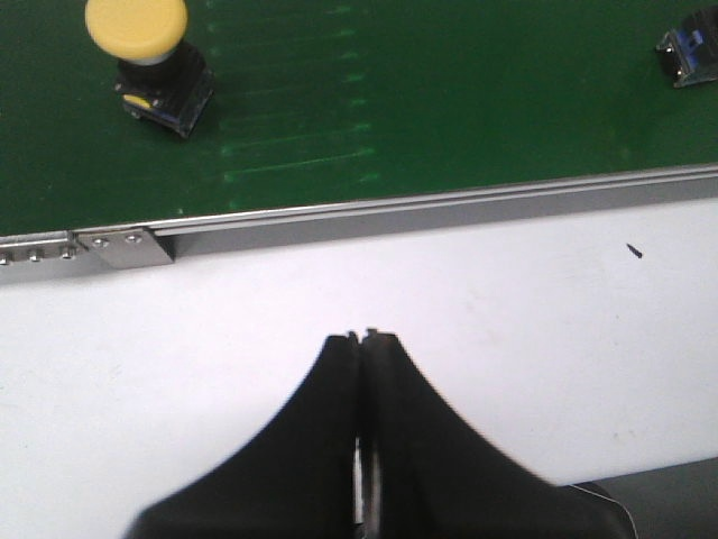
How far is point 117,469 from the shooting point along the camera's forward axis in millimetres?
303

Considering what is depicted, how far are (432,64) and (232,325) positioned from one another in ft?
0.635

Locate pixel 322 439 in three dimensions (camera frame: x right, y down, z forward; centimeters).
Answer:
(-0.5, 2.7, 7.6)

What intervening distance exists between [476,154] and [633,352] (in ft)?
0.555

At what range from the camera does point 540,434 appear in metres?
0.334

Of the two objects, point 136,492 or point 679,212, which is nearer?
point 136,492

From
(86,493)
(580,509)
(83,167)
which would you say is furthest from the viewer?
(86,493)

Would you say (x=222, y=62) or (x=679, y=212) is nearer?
(x=222, y=62)

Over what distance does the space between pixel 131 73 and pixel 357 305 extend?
0.182m

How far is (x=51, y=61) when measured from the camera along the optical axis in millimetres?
291

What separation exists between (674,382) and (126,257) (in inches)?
13.48

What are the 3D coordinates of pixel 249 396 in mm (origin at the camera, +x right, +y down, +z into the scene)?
(-64, 89, 322)

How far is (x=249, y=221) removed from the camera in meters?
0.292

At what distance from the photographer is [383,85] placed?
1.022ft

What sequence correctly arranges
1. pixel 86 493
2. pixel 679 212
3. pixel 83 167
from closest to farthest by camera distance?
pixel 83 167 < pixel 86 493 < pixel 679 212

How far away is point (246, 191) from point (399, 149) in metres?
0.086

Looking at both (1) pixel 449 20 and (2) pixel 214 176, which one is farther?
(1) pixel 449 20

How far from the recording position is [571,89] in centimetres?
32.5

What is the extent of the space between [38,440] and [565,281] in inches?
12.92

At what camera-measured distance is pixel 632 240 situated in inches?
14.90

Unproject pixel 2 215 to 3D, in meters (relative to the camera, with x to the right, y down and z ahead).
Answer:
(-0.171, -0.014, 0.266)

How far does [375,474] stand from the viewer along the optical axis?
84 millimetres

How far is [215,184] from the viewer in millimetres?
283
